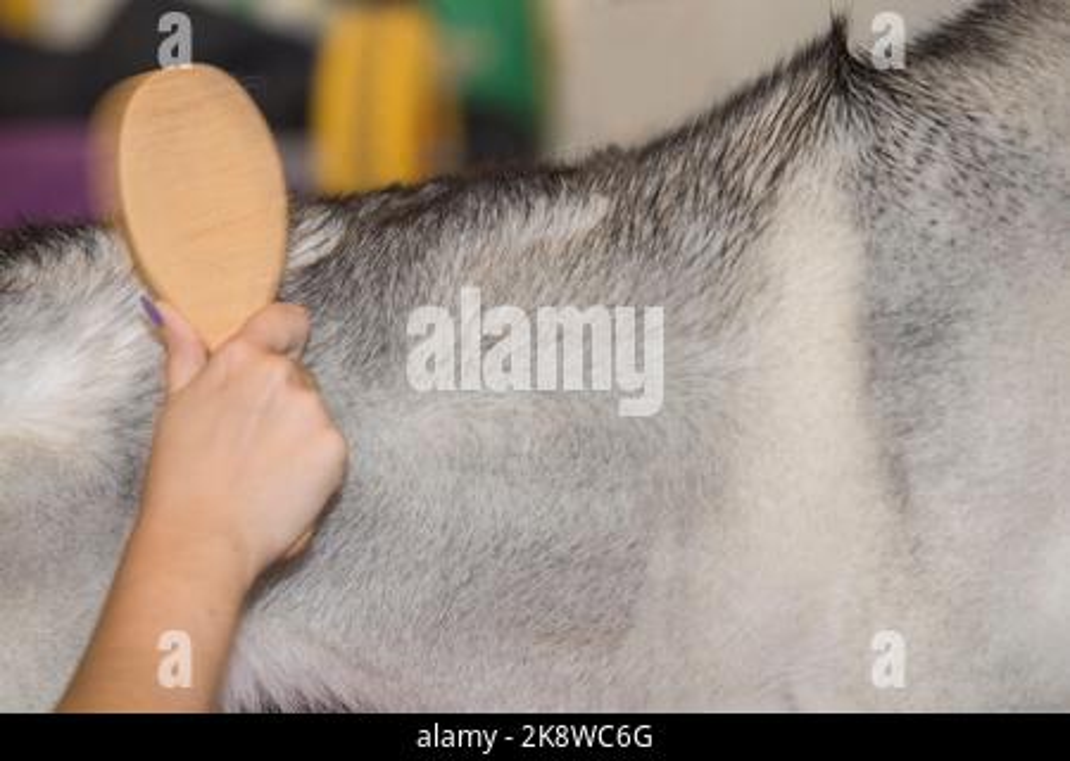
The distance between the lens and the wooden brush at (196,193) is 91.3 centimeters.
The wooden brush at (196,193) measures 7.6 centimeters across.
